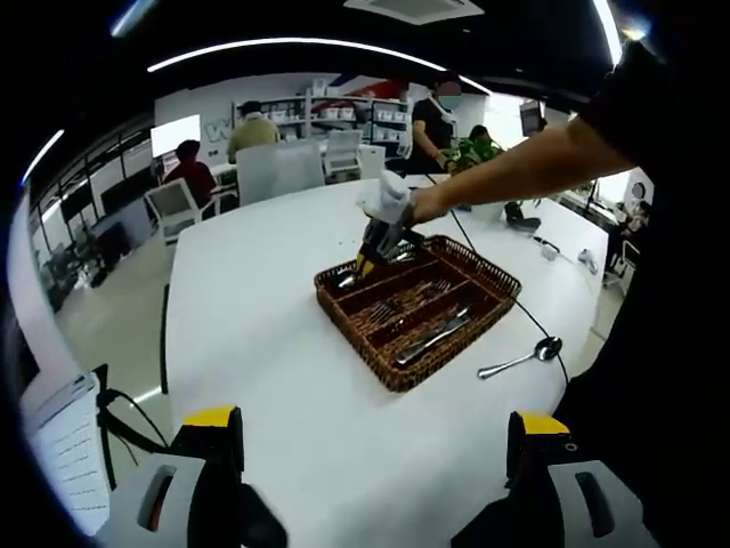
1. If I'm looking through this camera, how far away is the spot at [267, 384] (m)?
Somewhere near 0.308 m.
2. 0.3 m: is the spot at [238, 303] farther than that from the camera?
Yes.
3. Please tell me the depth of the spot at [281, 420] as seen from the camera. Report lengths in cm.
Maybe 26.9 cm.
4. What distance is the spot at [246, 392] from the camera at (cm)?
Roughly 29.3 cm from the viewpoint.
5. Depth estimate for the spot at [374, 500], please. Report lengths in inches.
Roughly 7.9 in.
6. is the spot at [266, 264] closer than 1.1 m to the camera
Yes.
